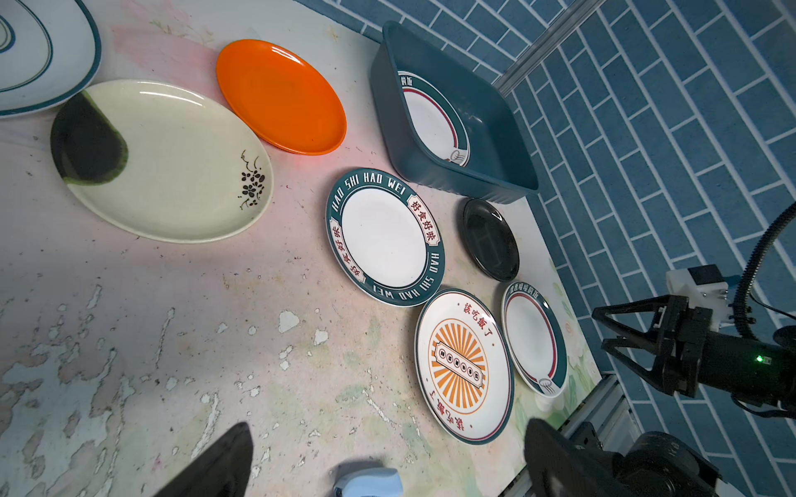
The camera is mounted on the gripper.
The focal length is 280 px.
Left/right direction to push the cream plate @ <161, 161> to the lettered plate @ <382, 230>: right.
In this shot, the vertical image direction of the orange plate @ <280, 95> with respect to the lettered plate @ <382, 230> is up.
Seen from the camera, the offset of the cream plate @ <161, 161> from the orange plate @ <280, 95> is 7 centimeters to the left, 11 centimeters down and 10 centimeters back.
